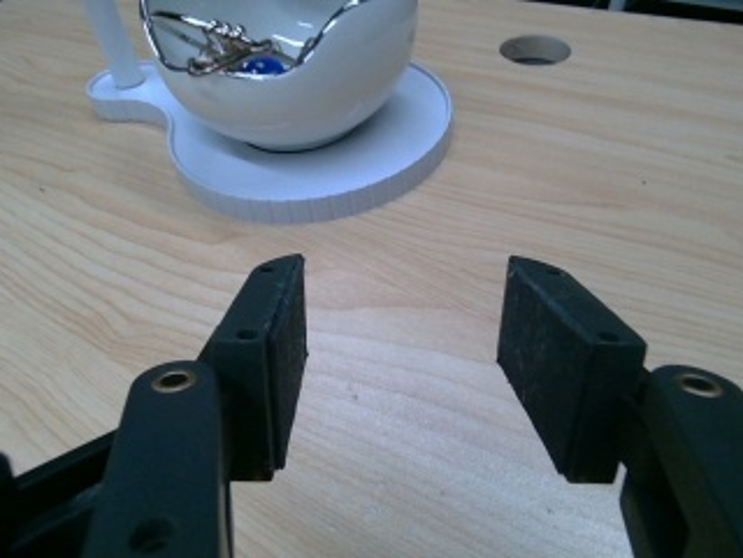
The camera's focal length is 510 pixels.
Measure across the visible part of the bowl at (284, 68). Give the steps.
Real size ~ 11.1 cm
Opposite edges: (163, 75), (400, 75)
Size in pixels = 400 - 163 = 237 px
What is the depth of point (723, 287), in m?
0.21
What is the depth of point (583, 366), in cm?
7.3
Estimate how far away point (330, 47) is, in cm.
21.1
